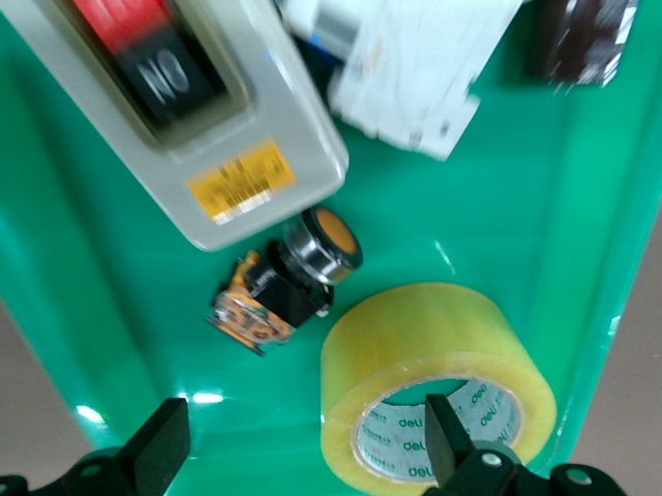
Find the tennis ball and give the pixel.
No tennis ball in this image

Please estimate how far the green tray at (93, 340) lies from the spot at pixel (239, 424).
103 mm

Where in the image can you see a grey switch box?
(176, 113)

